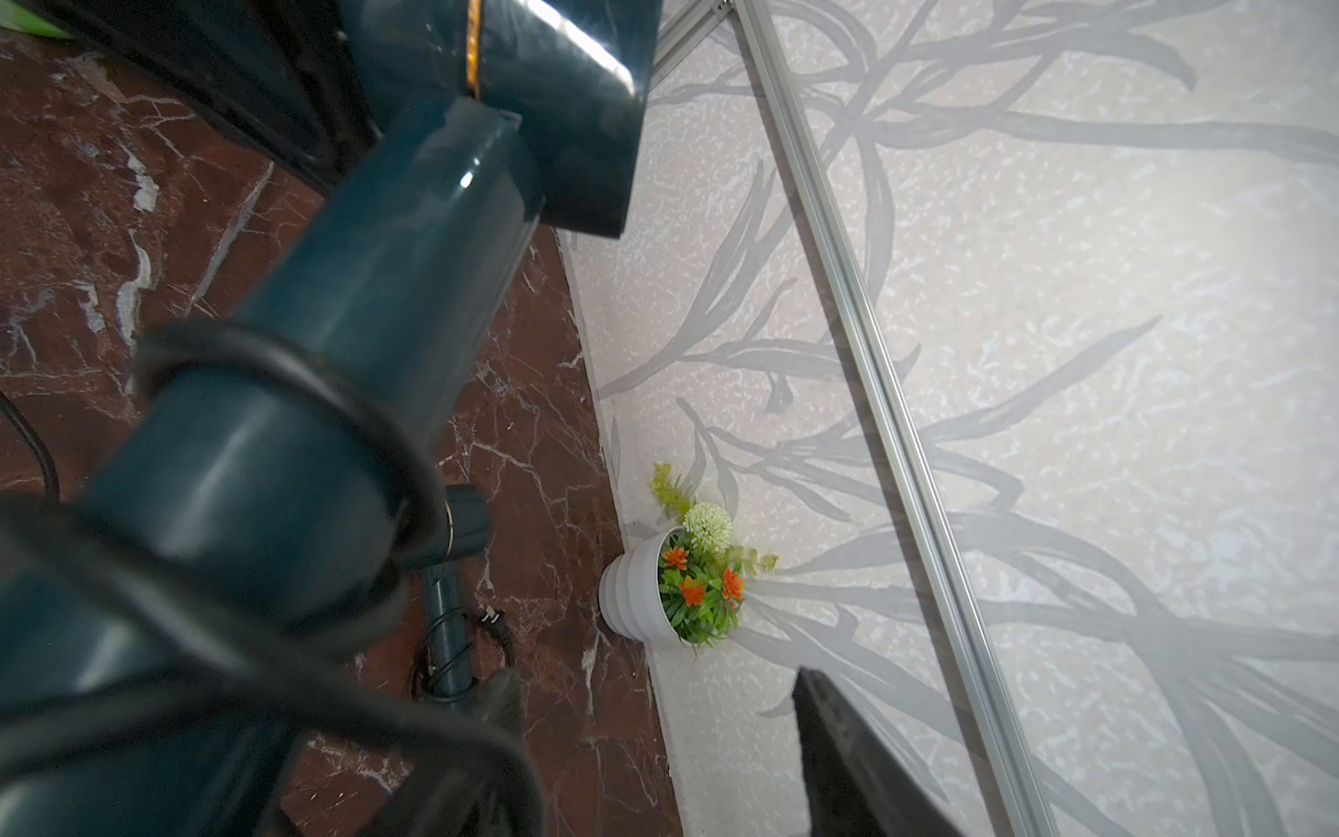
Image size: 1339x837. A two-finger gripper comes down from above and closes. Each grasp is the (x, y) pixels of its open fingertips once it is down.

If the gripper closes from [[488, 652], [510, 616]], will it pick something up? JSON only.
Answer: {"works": true}

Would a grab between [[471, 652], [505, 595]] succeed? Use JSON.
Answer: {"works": true}

